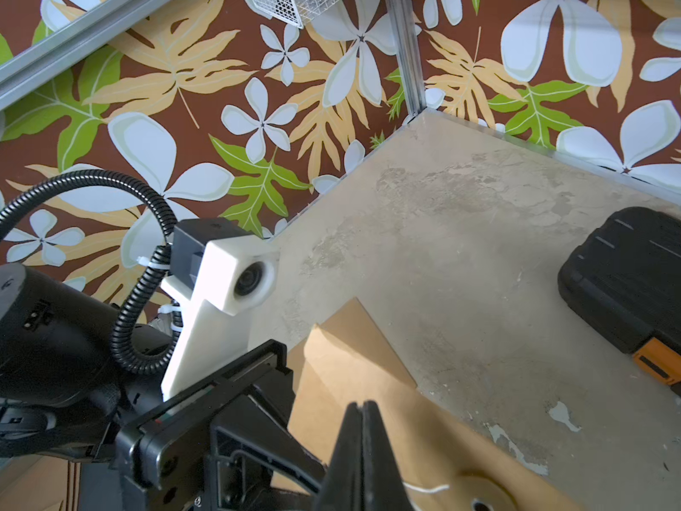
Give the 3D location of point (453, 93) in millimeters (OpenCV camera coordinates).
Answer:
(265, -352, 649)

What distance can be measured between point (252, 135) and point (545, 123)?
0.567 m

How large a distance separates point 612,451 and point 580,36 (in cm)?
50.0

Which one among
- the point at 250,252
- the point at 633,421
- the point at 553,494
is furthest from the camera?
the point at 633,421

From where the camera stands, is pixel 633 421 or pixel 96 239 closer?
pixel 633 421

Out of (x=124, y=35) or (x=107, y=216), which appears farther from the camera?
(x=107, y=216)

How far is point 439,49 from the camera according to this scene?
609 mm

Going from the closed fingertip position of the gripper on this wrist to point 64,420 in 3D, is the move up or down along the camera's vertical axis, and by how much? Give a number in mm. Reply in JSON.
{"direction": "down", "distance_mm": 40}

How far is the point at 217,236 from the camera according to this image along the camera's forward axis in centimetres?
15.1

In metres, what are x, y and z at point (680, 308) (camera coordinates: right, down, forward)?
(0.346, 0.050, 0.268)

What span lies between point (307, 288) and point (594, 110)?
0.559 metres

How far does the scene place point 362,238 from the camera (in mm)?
574

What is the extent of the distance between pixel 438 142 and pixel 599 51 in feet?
0.971

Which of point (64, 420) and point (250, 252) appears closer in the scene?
point (250, 252)

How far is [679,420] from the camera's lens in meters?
0.273

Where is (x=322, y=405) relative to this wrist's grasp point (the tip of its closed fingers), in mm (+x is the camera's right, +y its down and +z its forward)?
(-15, 15, 40)

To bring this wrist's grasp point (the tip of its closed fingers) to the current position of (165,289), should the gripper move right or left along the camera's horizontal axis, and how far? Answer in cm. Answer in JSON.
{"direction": "left", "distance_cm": 9.9}

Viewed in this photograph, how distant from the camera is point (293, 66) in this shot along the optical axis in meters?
0.571

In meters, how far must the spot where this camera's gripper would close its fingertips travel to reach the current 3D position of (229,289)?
0.082

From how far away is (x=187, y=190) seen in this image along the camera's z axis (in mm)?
584

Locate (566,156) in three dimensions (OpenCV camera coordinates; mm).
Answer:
(420, -172, 502)

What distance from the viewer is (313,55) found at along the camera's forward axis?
578 millimetres

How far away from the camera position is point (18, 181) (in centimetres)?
45.3

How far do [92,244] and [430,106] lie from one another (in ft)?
2.598

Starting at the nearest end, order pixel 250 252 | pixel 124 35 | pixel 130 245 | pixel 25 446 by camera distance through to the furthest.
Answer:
1. pixel 250 252
2. pixel 25 446
3. pixel 124 35
4. pixel 130 245

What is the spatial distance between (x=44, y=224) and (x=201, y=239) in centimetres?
53.8

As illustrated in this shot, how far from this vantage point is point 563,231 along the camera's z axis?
42.1 cm
